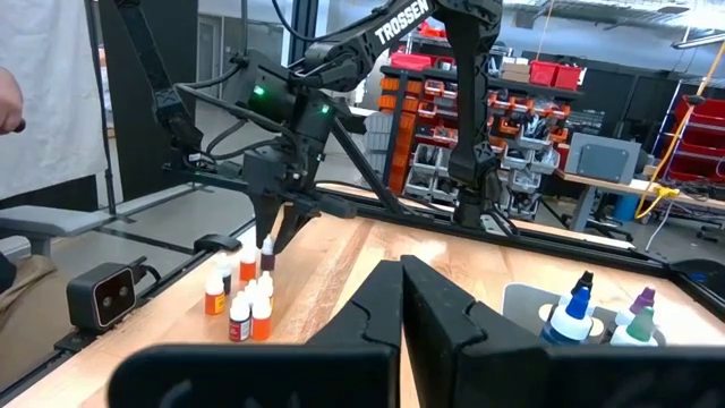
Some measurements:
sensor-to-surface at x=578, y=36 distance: 4.10 m
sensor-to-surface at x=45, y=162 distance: 1.84 m
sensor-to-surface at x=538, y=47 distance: 4.26 m
